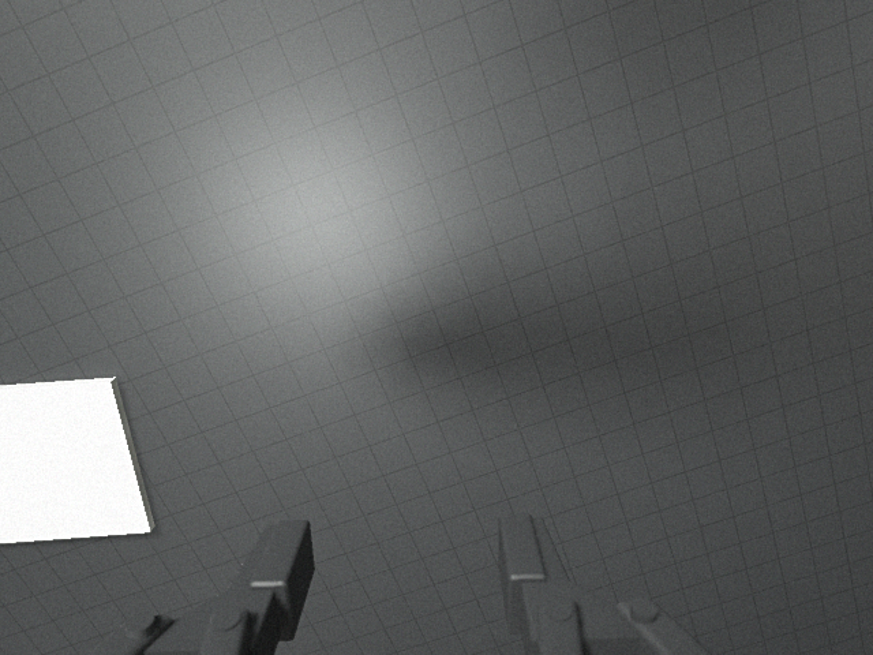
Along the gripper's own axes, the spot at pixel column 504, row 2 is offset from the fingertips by 3.2 centimeters right, 14.0 centimeters up and 12.2 centimeters forward.
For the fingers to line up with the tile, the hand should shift 16.8 centimeters left.
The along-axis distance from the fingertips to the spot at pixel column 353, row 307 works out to 12.2 centimeters.
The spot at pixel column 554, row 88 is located 17.3 centimeters from the end effector's fingertips.
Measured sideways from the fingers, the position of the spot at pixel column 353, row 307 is 2.9 centimeters left.
